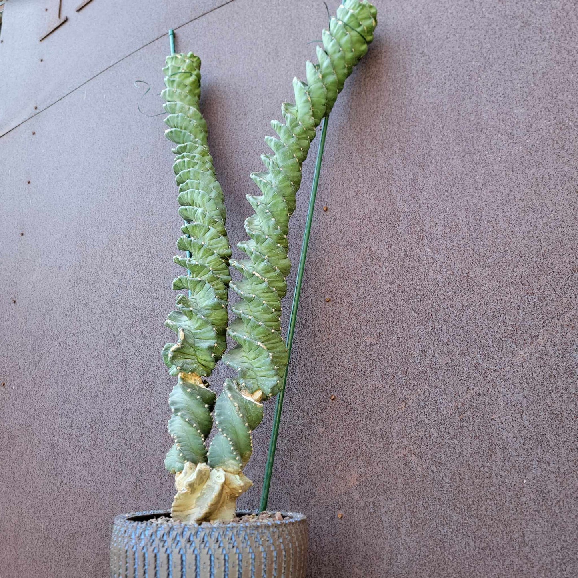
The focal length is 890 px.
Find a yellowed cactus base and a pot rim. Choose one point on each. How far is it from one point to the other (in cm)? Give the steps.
Yellowed cactus base: at (207, 493), depth ≈ 111.3 cm
Pot rim: at (175, 523), depth ≈ 105.6 cm
Difference in the image plane ≈ 4.0 cm
Depth difference = 111.3 - 105.6 = 5.7 cm
Distance = √(difference in the image plane² + depth difference²) = √(4.0² + 5.7²) = 7.0 cm
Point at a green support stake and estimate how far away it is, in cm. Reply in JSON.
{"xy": [291, 321], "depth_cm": 135.5}
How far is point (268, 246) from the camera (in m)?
1.267
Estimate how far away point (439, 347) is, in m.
1.255
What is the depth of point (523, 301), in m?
1.204
